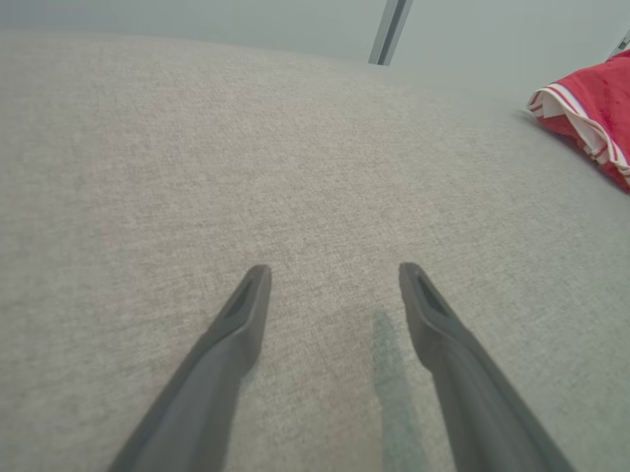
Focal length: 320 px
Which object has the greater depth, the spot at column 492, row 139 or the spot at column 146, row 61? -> spot at column 492, row 139
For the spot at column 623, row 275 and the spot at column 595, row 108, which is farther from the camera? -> spot at column 595, row 108
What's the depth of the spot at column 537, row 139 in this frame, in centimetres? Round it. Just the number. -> 29
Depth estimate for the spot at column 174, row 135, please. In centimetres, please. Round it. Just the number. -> 16
